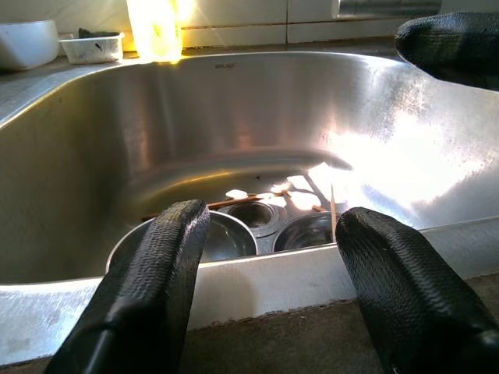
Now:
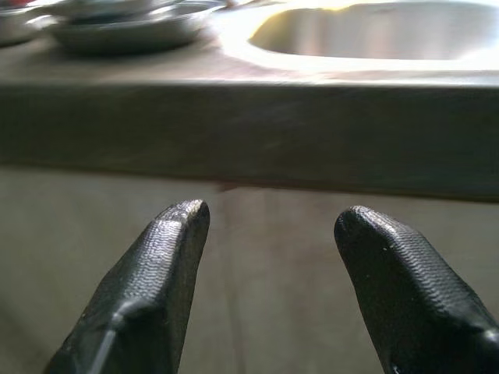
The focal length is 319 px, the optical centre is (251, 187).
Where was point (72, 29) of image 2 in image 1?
out of view
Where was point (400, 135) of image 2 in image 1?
out of view
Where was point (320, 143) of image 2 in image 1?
out of view
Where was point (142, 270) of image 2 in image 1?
on the gripper
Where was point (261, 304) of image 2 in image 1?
out of view
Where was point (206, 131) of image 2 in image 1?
out of view
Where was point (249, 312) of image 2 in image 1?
out of view
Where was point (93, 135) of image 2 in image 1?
out of view
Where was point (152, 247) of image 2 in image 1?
on the gripper
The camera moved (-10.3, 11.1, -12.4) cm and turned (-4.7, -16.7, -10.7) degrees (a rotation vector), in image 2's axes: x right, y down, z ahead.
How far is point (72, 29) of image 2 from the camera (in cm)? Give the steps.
Match in image 1: out of view, so can't triangulate
Estimated depth ≈ 26.2 cm
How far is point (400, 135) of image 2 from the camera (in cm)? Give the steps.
Match in image 1: out of view, so can't triangulate
Estimated depth ≈ 20.5 cm
